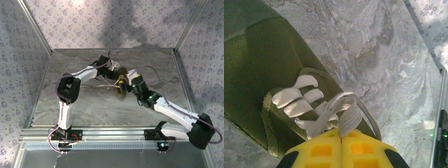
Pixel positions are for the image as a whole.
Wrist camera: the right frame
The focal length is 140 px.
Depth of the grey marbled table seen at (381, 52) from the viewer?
The distance from the camera to the grey marbled table seen at (381, 52) comes out to 300 mm.
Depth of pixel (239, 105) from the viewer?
The distance from the camera to pixel (239, 105) comes out to 104 mm.
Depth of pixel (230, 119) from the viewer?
The distance from the camera to pixel (230, 119) comes out to 101 mm.
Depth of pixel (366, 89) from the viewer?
The distance from the camera to pixel (366, 89) comes out to 248 mm.
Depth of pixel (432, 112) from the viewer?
The distance from the camera to pixel (432, 112) comes out to 409 mm.
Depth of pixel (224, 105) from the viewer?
The distance from the camera to pixel (224, 105) comes out to 99 mm.
